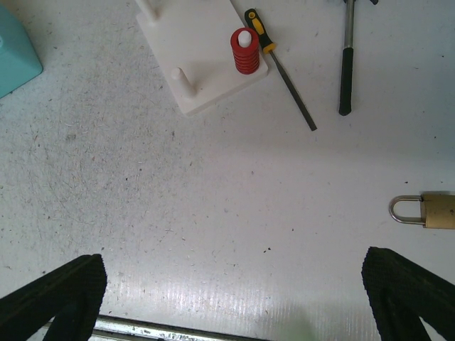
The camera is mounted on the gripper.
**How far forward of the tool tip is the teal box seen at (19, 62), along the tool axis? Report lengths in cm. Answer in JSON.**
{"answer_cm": 29.9}

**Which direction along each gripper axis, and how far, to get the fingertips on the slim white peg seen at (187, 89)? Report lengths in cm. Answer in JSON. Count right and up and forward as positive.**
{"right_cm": -5.0, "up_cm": 1.1, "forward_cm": 25.6}

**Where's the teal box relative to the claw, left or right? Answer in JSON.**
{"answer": "left"}

